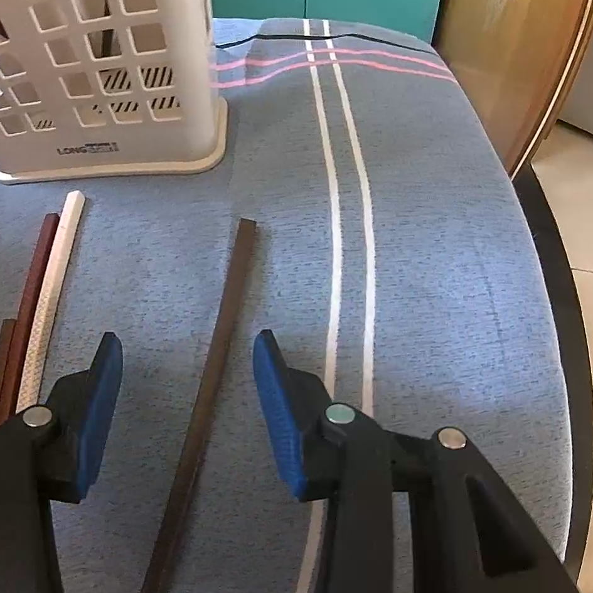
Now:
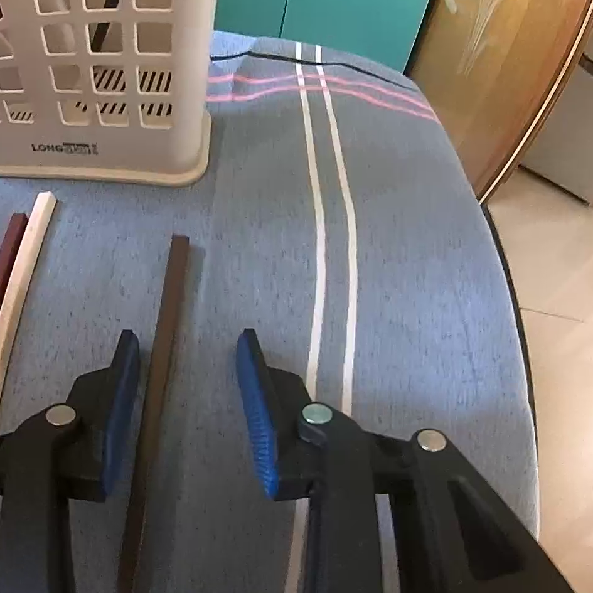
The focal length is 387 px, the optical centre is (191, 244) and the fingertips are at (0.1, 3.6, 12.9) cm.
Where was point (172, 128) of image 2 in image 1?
[183, 119]
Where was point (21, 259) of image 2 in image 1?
[55, 256]
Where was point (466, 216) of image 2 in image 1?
[486, 176]
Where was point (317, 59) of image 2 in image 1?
[326, 33]
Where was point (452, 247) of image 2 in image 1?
[471, 207]
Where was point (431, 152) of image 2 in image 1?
[446, 114]
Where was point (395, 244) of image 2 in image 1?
[412, 208]
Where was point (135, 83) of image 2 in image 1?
[139, 81]
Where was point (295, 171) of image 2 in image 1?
[309, 146]
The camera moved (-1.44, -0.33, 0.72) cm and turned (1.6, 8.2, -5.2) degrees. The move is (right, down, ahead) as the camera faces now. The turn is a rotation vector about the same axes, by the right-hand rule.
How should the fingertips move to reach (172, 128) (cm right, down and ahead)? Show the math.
In image 1: (183, 119)
Lens distortion: small
Corrected for the turn = (183, 119) rotated by (-1.6, -8.2, 5.2) degrees = (138, 127)
Parallax in x = 138 - 172 = -34 px
Pixels from centre = 138 - 191 = -53 px
Depth = (focal length * move right - pixels from centre * move ahead) / parallax = (387 * (-1.44) - (-53) * 0.72) / (-34) = (-557.28 - (-38.16)) / (-34) = -519.12 / (-34) = 15.3 cm
Right of the camera = (x - centre x) * depth / focal length = (172 - 191) * 15.3 / 387 = -0.8 cm
Down from the camera = (y - centre y) * depth / focal length = (128 - 244) * 15.3 / 387 = -4.6 cm
From the fingertips = (right, down, depth) - fingertips = (-0.8, -4.6, 15.3) - (0.1, 3.6, 12.9) = (-0.9, -8.2, 2.4) cm
Between the fingers? no
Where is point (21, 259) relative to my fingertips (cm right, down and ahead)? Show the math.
In image 1: (55, 256)
Lens distortion: too large to triangulate
Depth ≈ 14.5 cm
Right of the camera ≈ -6.8 cm
Down from the camera ≈ 0.6 cm
From the fingertips = (right, down, depth) - fingertips = (-6.8, 0.6, 14.5) - (0.1, 3.6, 12.9) = (-6.9, -3.0, 1.6) cm
Between the fingers? no
